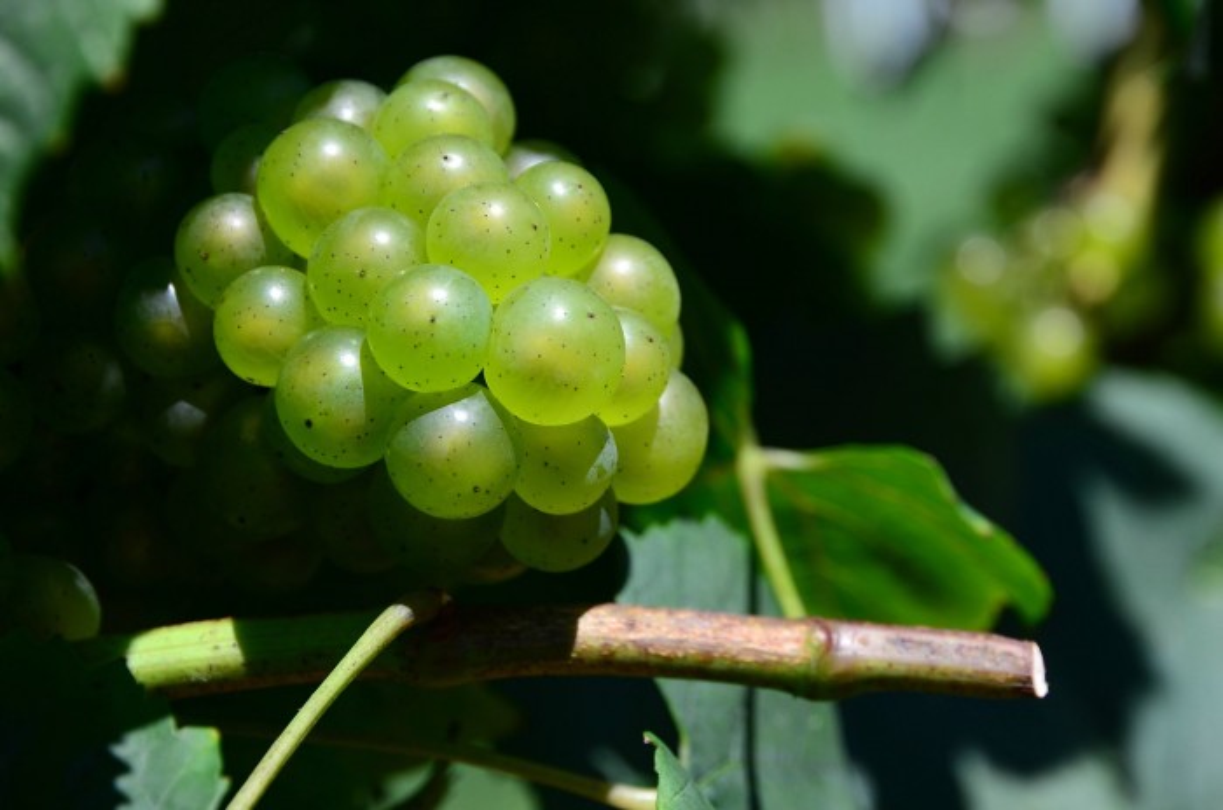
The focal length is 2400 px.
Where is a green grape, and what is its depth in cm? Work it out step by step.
Pixel: (554, 351)
Edge pixels: (547, 423), (563, 280)
Size in the image = sqrt((563 - 547)^2 + (423 - 280)^2) = 144 px
Real size: about 1.4 cm
Distance = focal length * real size / size in the image = 2400 * 1.4 / 144 = 23.3 cm
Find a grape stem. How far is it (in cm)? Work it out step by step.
Pixel: (591, 653)
Edge pixels: (88, 646), (1038, 660)
Size in the image = sqrt((1038 - 88)^2 + (660 - 646)^2) = 950 px
Real size: about 9.6 cm
Distance = focal length * real size / size in the image = 2400 * 9.6 / 950 = 24.3 cm
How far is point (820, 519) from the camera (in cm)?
31.5
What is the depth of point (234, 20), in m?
0.293
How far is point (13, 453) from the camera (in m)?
0.241
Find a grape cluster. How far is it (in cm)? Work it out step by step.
Pixel: (425, 334)
Edge pixels: (200, 203), (682, 486)
Size in the image = sqrt((682 - 200)^2 + (486 - 203)^2) = 559 px
Real size: about 5.5 cm
Distance = focal length * real size / size in the image = 2400 * 5.5 / 559 = 23.6 cm
